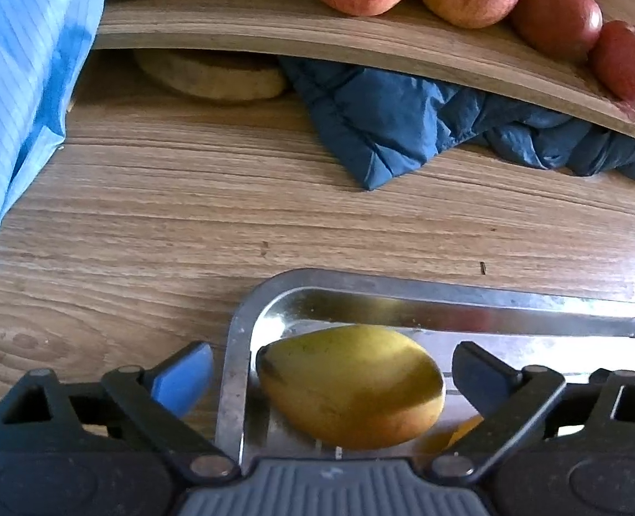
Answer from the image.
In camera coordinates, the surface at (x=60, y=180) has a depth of 0.207 m.
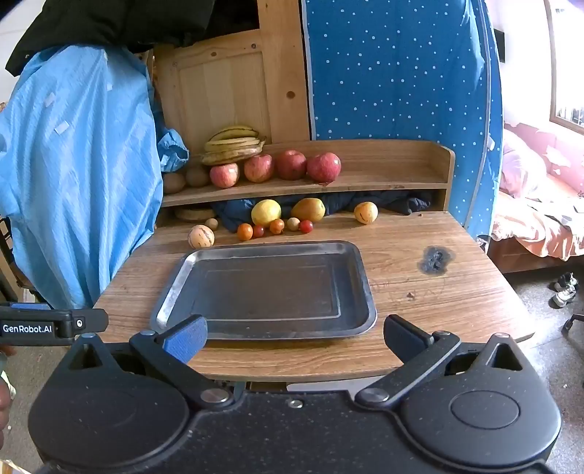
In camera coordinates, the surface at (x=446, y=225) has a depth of 0.484 m.
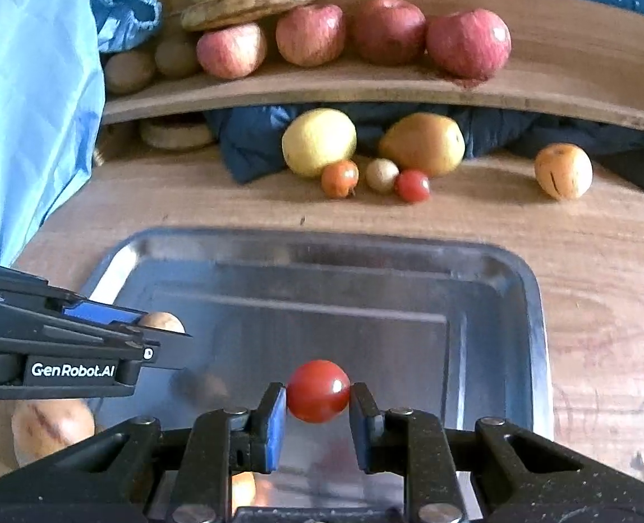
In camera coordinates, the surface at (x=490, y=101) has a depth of 0.287 m.
